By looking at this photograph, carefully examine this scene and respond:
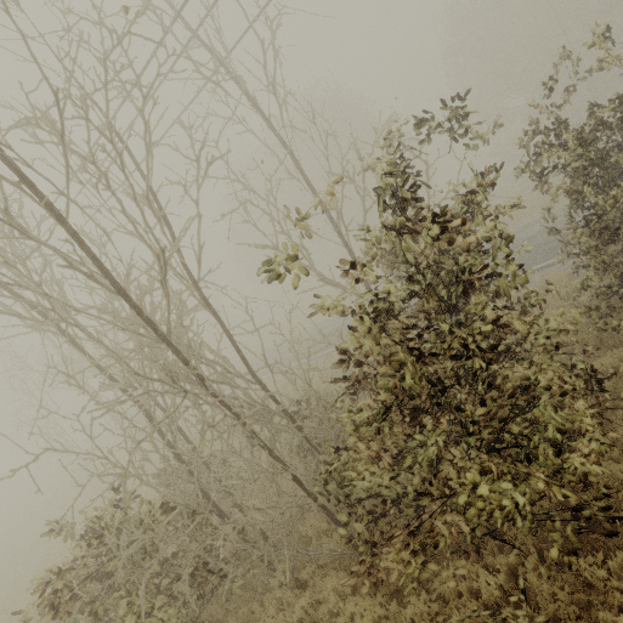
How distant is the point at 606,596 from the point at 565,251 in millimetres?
5817

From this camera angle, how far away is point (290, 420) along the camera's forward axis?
22.4 feet

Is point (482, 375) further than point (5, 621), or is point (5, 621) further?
point (5, 621)

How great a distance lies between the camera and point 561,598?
424 cm

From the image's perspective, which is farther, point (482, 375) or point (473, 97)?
point (473, 97)

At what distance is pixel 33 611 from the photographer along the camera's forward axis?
504 inches

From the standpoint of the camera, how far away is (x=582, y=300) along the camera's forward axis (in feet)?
33.2

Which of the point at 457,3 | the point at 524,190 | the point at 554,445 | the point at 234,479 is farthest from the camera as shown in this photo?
the point at 457,3

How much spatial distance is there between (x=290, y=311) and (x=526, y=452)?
508 centimetres

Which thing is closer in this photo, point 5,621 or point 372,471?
point 372,471

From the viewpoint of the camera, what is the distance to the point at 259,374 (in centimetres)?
2466

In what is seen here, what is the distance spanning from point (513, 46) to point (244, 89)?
1237 inches

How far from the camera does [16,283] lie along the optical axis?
3538mm

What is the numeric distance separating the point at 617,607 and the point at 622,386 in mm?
3653

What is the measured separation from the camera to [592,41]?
5950 millimetres

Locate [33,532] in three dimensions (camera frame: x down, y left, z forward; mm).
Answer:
(13222, 16522, 22977)

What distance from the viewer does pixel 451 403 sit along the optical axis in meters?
3.80

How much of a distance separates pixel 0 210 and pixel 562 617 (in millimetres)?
7243

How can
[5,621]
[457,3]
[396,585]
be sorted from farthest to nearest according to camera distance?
[457,3]
[5,621]
[396,585]

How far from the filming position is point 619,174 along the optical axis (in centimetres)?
673

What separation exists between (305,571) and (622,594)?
16.3ft

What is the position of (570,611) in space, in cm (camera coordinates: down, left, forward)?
(341, -294, 421)
